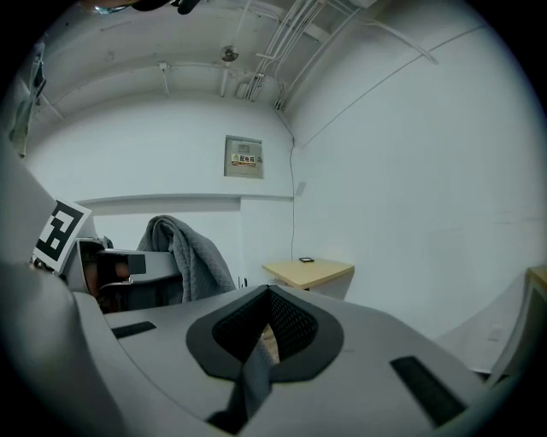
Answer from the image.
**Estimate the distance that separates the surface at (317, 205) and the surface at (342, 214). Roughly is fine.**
around 31 cm

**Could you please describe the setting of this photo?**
It is an indoor room with plain white walls and exposed pipes on the ceiling.

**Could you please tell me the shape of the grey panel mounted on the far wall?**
Roughly rectangular

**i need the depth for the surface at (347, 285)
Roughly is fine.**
around 96 cm

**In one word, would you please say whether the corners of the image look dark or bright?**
Dark

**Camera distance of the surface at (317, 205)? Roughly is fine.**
around 129 cm

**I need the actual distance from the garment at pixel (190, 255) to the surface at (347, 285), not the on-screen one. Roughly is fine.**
around 123 cm

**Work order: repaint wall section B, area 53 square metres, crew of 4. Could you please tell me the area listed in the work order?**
53 square metres

